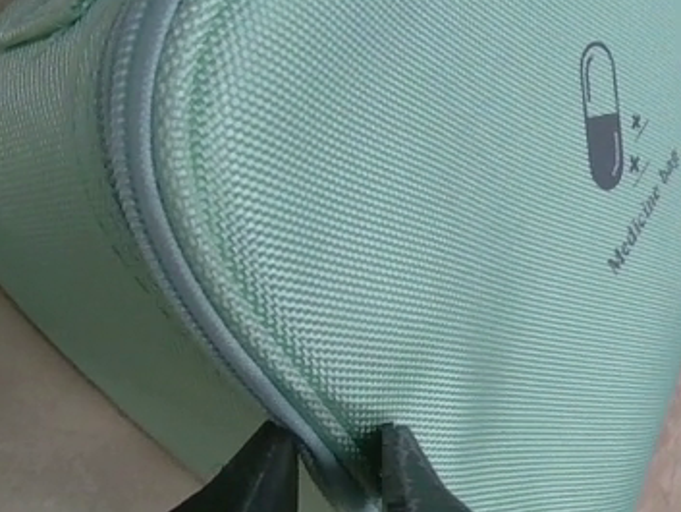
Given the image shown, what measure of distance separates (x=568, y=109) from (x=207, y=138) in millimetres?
106

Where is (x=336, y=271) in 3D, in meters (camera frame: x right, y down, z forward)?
(-0.001, 0.003, 0.132)

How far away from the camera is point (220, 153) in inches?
4.55

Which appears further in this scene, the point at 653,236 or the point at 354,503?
the point at 653,236

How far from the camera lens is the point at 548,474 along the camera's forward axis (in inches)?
7.18

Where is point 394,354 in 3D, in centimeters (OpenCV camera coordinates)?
(1.0, 1.9, 14.2)

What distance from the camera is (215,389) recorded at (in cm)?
15.5

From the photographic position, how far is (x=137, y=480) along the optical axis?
21.2cm

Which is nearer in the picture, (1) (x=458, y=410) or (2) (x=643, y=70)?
(1) (x=458, y=410)

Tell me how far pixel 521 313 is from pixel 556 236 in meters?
0.02

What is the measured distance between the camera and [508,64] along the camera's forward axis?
168mm

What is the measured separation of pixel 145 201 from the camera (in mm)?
114

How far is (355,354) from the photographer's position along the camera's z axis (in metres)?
0.14

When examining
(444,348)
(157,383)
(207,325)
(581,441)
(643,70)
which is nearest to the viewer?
(207,325)

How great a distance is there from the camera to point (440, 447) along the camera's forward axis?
154mm

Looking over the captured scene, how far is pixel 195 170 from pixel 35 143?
0.140 feet

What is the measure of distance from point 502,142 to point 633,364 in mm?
89

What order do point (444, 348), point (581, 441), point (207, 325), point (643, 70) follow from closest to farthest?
point (207, 325) → point (444, 348) → point (581, 441) → point (643, 70)

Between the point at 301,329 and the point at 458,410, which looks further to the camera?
the point at 458,410

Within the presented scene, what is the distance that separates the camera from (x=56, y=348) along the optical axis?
19.6cm

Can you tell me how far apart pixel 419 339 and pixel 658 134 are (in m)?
0.12

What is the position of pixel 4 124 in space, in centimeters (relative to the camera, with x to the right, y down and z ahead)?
(-6.4, -2.5, 14.9)

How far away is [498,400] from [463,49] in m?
0.08
